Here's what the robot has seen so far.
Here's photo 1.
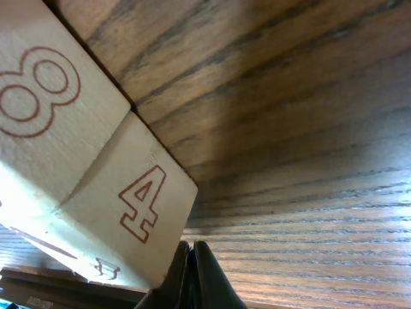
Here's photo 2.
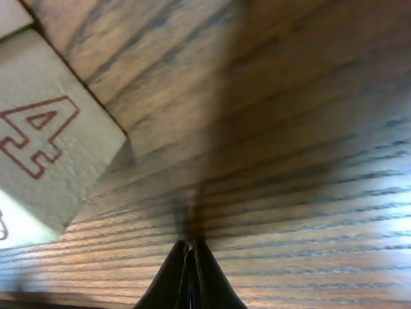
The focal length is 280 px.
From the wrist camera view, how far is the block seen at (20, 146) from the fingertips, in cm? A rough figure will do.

7cm.

